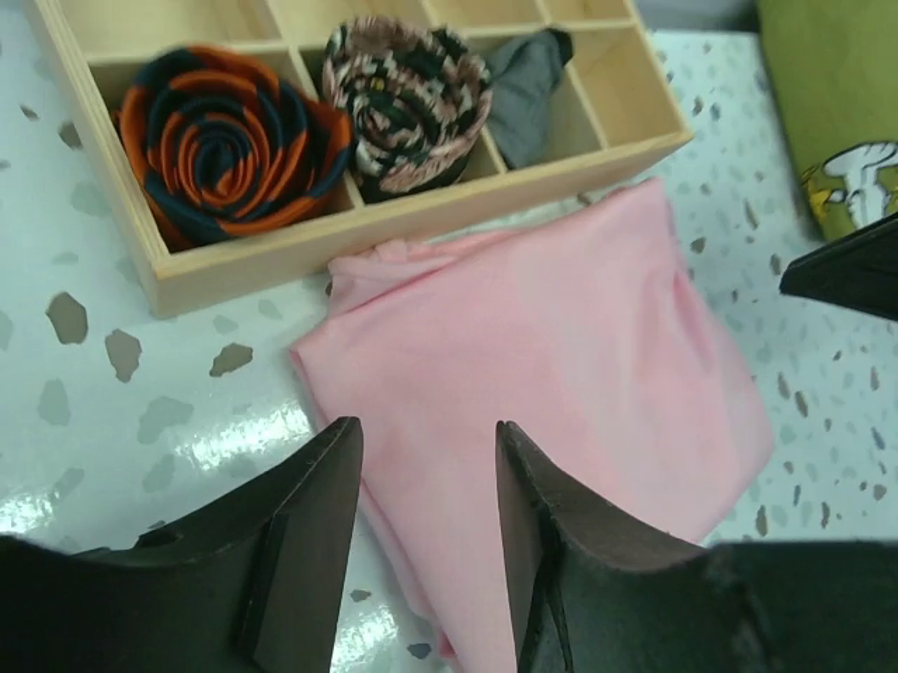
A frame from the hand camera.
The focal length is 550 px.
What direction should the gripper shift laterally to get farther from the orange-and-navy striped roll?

Right

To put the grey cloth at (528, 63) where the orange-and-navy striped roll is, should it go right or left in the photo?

Left

